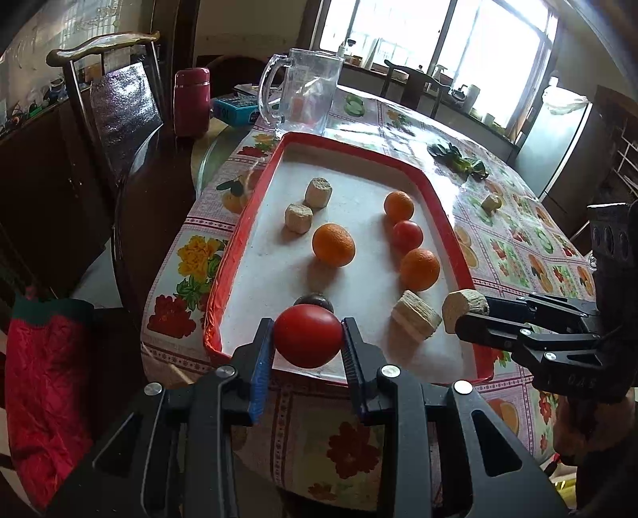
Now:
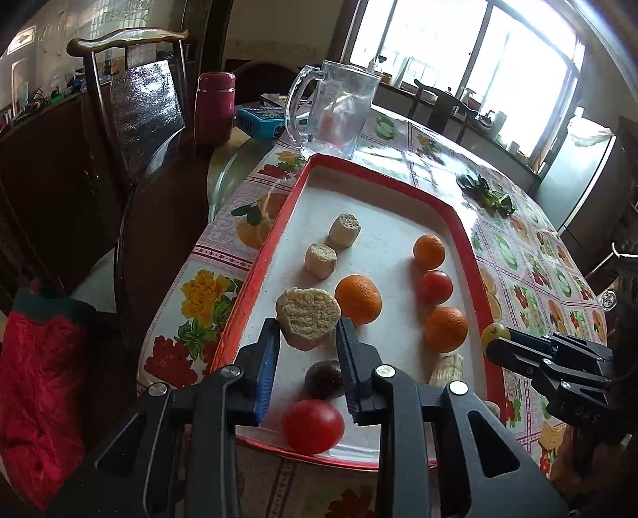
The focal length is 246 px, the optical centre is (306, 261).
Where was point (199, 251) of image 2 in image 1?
[190, 221]
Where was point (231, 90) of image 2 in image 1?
[207, 83]
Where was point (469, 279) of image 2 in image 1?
[441, 231]
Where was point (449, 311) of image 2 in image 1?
[420, 251]
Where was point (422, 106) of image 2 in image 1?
[394, 85]
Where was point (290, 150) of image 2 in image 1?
[266, 132]
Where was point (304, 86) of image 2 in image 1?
[273, 73]
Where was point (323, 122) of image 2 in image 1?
[294, 105]
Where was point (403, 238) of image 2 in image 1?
[376, 198]
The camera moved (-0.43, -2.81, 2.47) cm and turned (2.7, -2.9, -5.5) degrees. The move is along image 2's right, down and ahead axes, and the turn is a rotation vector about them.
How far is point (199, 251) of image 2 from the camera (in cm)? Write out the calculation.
Same point in image 1: (190, 221)
Lens distortion: too large to triangulate
Depth ~ 19.2 cm
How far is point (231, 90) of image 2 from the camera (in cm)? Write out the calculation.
Same point in image 1: (207, 83)
Lens distortion: too large to triangulate
Depth ~ 32.8 cm
